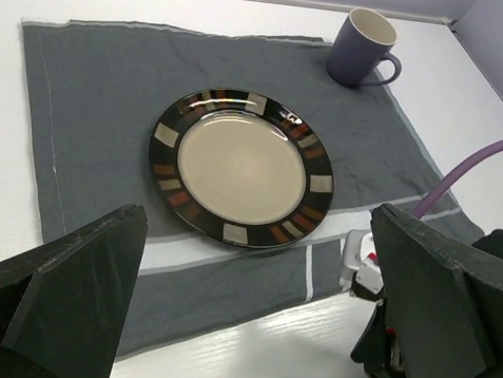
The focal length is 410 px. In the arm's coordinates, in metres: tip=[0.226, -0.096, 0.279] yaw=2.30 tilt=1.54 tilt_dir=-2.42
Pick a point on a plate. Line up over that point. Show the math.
Plate: pixel (242, 167)
Where the gripper would land: (162, 363)
Offset right in the image ≈ 0.058 m
Offset up in the image ≈ 0.218 m
Image right, in the arm's axes = (cos(yaw), sin(yaw)) = (cos(2.30), sin(2.30)) = (-0.666, 0.746)
Image up, in the arm's axes = (-sin(yaw), cos(yaw)) = (-0.746, -0.666)
Move = offset right × image right + offset up × image up = 0.058 × (-0.666, 0.746) + 0.218 × (-0.746, -0.666) = (-0.201, -0.102) m
Goal = tip + move = (0.226, -0.096) + (-0.201, -0.102) = (0.025, -0.198) m
Distance to move = √((-0.201)² + (-0.102)²) = 0.225 m
Already lined up (within 0.02 m)? 0.225 ≥ 0.02, so no
